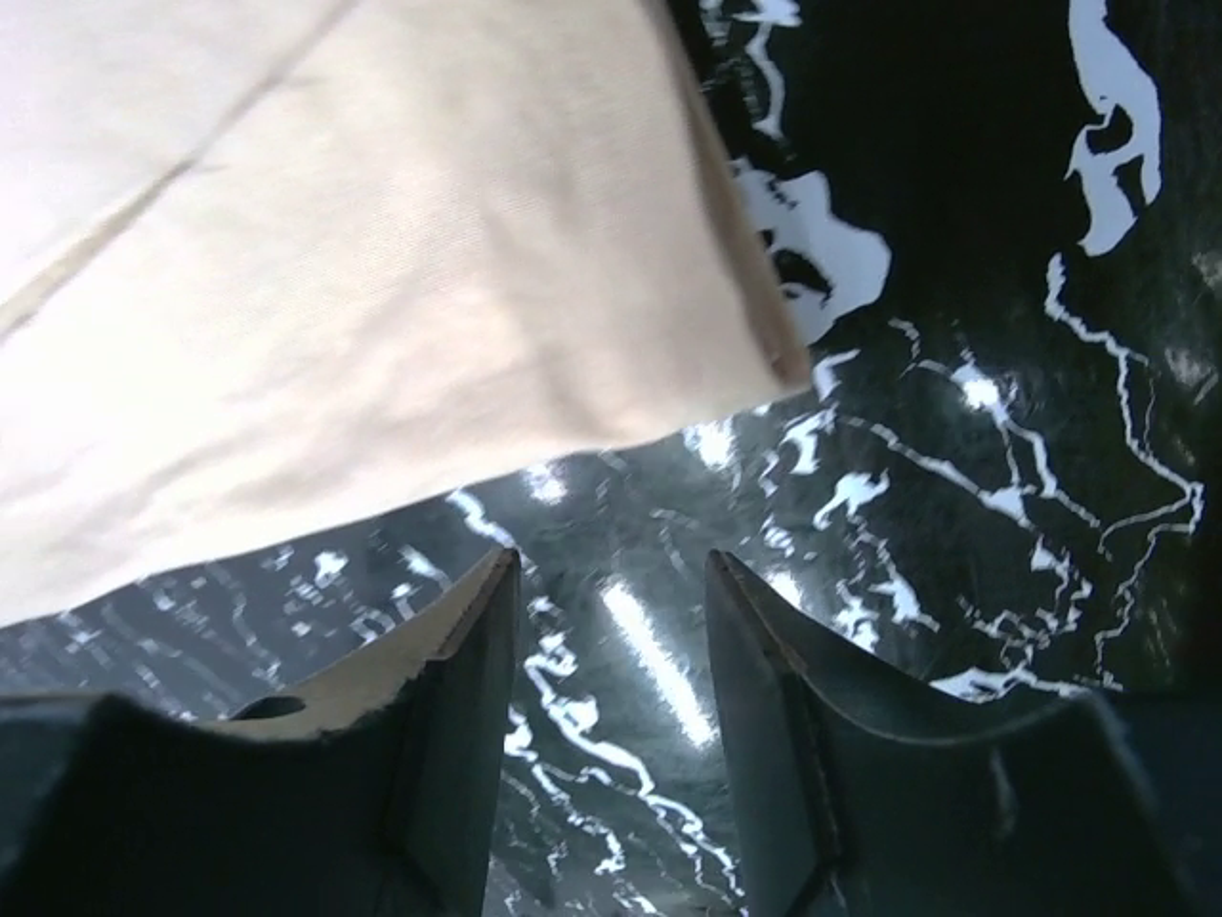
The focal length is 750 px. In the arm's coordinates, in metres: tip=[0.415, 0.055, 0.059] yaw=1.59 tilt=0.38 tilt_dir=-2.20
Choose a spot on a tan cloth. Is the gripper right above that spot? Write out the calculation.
Tan cloth: at (346, 262)
Going straight down, the gripper lands at: (665, 445)
Offset right in the picture ≈ -0.081 m
Offset up in the picture ≈ 0.036 m
Picture right, in the arm's axes = (cos(yaw), sin(yaw)) = (cos(1.59), sin(1.59)) = (-0.019, 1.000)
Picture up, in the arm's axes = (-sin(yaw), cos(yaw)) = (-1.000, -0.019)
Move = offset right × picture right + offset up × picture up = -0.081 × (-0.019, 1.000) + 0.036 × (-1.000, -0.019) = (-0.034, -0.082) m
New position = tip + move = (0.415, 0.055) + (-0.034, -0.082) = (0.381, -0.027) m
Length of the move = √((-0.034)² + (-0.082)²) = 0.089 m
Lined up (within 0.02 m)? 0.089 ≥ 0.02, so no
